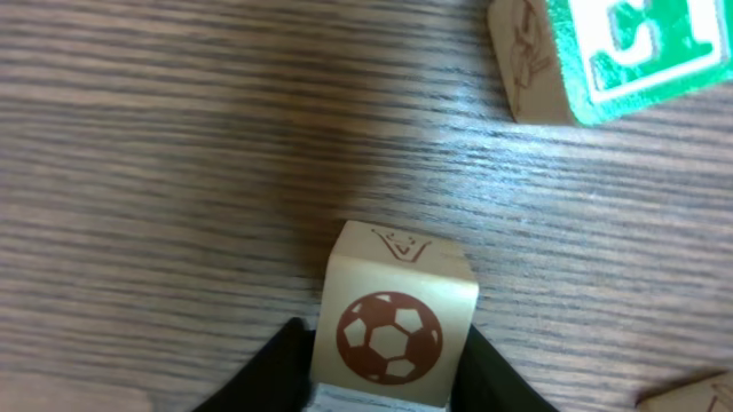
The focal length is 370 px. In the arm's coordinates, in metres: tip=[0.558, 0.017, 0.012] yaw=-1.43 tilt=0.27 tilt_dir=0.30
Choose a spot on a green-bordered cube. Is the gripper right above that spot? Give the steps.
Green-bordered cube: pixel (599, 57)
Spot straight below the gripper: (363, 338)
Gap right in the picture ≈ 0.039 m
Gap up in the picture ≈ 0.064 m
Picture right, in the arm's axes = (cos(yaw), sin(yaw)) = (cos(-1.43), sin(-1.43)) = (0.140, -0.990)
Picture up, in the arm's axes = (-sin(yaw), cos(yaw)) = (0.990, 0.140)
Move = gap right × picture right + gap up × picture up = 0.039 × (0.140, -0.990) + 0.064 × (0.990, 0.140) = (0.069, -0.030) m
Target = tip + move = (0.558, 0.017) + (0.069, -0.030) = (0.627, -0.013) m
Length of the move = √(0.069² + (-0.030)²) = 0.075 m
Lined up (within 0.02 m)? 0.075 ≥ 0.02, so no
